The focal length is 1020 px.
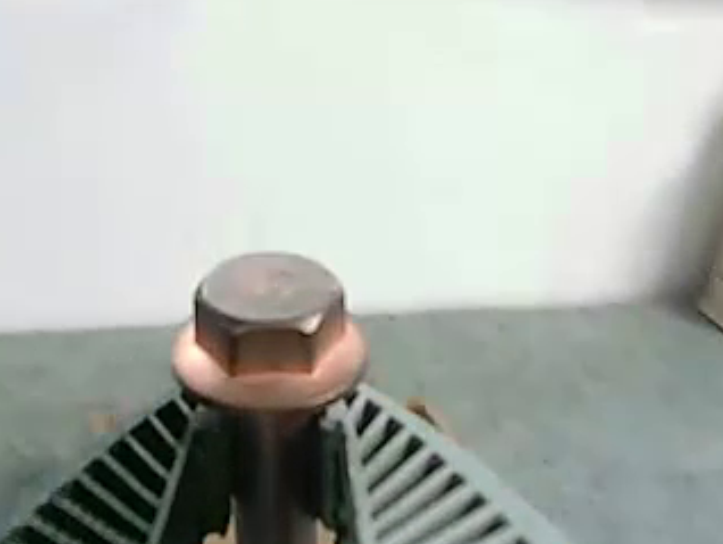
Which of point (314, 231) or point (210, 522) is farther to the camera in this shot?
point (314, 231)

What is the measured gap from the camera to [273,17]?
0.517m

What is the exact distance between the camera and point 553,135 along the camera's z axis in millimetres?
632

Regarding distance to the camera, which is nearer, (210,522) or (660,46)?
(210,522)

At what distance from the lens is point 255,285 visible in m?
0.125

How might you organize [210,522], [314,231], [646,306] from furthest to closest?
[646,306], [314,231], [210,522]

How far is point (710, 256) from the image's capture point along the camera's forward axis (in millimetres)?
745

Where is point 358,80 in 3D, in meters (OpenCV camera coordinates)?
(-0.002, -0.104, 0.555)

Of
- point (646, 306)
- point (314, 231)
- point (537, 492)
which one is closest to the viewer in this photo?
point (537, 492)

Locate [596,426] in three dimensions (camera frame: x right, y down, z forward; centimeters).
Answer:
(12.9, 8.5, 58.0)

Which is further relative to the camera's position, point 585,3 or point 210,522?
point 585,3

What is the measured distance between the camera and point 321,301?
0.122 metres

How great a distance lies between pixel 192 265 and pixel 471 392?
17.3cm

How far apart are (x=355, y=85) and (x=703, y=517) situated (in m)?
0.283

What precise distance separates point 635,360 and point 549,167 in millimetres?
134

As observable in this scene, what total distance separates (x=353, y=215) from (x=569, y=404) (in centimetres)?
16.3

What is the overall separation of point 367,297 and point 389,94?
0.132 m

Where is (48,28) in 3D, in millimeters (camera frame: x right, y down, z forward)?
(-147, -114, 470)

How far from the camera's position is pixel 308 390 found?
0.120 metres

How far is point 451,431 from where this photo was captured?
1.788 feet

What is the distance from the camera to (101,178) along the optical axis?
1.703ft

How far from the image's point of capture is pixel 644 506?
0.525 meters

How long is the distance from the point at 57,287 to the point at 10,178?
2.74 inches
